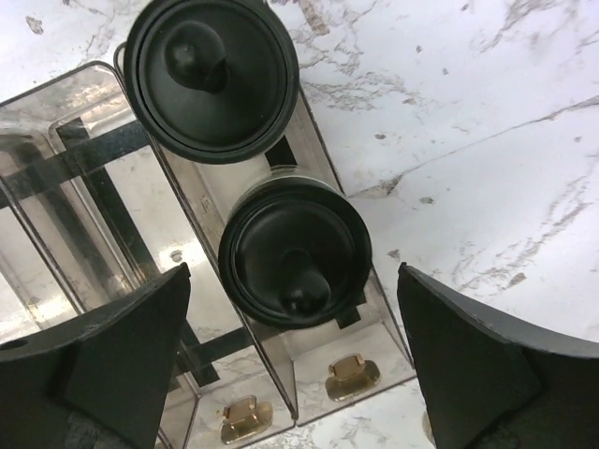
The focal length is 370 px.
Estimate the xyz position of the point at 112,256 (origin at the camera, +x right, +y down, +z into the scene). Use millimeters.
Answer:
(-128, 22, 251)

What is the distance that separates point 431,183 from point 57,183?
0.821 feet

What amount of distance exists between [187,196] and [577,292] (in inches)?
11.85

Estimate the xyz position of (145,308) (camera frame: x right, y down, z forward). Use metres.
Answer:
(-0.045, 0.024, 0.107)

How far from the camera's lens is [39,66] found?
22.3cm

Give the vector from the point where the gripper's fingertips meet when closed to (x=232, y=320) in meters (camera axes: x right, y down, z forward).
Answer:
(-0.046, 0.050, 0.122)

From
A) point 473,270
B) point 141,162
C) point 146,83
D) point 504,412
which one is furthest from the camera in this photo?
point 473,270

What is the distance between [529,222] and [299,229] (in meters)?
0.214

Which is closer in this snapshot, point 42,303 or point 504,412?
point 504,412

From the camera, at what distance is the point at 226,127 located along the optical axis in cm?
13.0

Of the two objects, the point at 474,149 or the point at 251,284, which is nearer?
the point at 251,284

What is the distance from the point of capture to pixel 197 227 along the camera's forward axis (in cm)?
19.2

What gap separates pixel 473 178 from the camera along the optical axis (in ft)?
0.846

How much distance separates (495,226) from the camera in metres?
0.268

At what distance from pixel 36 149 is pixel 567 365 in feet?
0.931

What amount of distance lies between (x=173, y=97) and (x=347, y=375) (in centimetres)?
20.3

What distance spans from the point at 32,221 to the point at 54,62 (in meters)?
0.105

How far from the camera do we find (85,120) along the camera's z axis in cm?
23.2

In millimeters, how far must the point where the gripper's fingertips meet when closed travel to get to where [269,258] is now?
14

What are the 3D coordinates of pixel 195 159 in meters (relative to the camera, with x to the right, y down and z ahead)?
(-0.037, -0.024, 0.133)

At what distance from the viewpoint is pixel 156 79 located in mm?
126

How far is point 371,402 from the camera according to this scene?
0.296 meters

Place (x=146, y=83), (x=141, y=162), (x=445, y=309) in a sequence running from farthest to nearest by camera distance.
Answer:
(x=141, y=162)
(x=146, y=83)
(x=445, y=309)

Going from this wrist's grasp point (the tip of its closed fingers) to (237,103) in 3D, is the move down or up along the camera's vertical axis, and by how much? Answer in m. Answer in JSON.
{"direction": "up", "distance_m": 0.063}

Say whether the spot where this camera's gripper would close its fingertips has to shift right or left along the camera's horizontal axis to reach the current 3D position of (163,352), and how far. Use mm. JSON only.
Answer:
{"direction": "left", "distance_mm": 43}

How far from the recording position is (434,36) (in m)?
0.234

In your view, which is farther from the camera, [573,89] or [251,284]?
[573,89]
